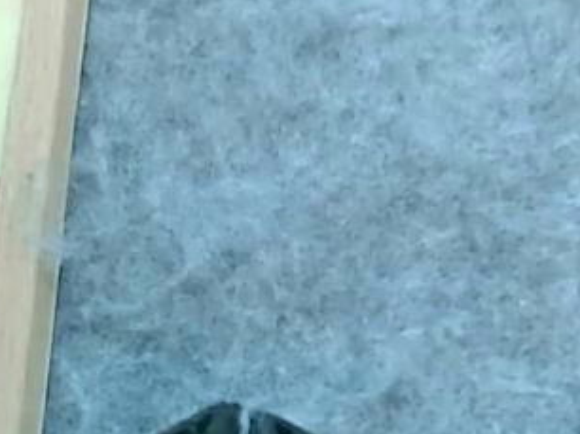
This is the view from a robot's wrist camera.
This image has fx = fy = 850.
Pixel (425, 29) has a depth from the camera of 16.2 centimetres.
Pixel (467, 190) has a depth from the camera of 15.1 centimetres.
Pixel (184, 258) has a depth from the camera of 15.6 centimetres.
Pixel (471, 302) has a depth from the camera of 14.5 centimetres.
Pixel (57, 357) has a depth from the camera of 15.5 centimetres.
Pixel (433, 372) has a depth from the camera of 14.3 centimetres.
From the viewpoint of this photo, pixel (345, 154) is 15.7 centimetres away.
The segment joining pixel (184, 258) and pixel (433, 372) has a length of 4.9 centimetres.
